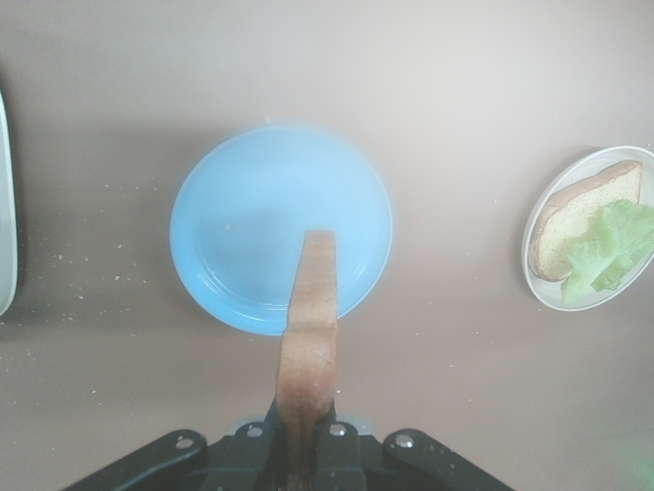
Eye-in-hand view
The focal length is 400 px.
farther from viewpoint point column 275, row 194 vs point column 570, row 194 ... point column 570, row 194
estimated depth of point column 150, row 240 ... 13.7 inches
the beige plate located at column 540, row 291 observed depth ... 18.3 inches
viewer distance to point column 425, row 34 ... 13.4 inches
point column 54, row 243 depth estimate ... 12.9 inches
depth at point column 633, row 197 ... 17.4 inches
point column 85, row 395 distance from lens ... 15.2 inches
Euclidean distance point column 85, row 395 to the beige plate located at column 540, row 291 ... 19.8 inches
